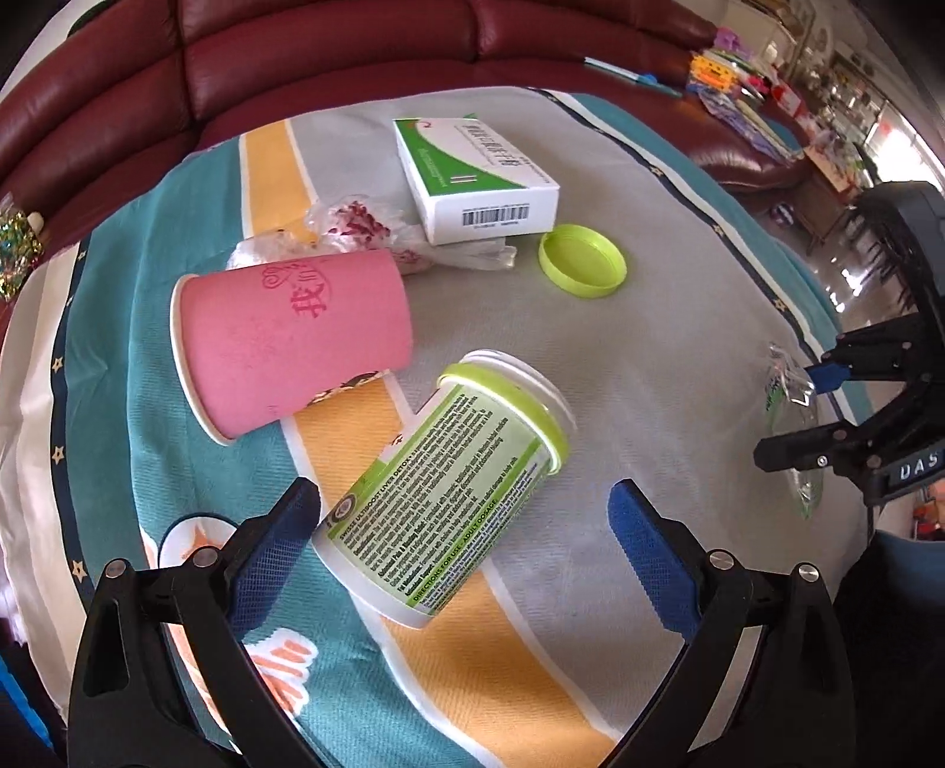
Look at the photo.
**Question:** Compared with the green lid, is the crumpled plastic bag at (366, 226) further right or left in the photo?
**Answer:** left

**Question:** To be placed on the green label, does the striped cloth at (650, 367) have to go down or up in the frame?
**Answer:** down

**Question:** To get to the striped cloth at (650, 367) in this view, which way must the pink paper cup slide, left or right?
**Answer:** right

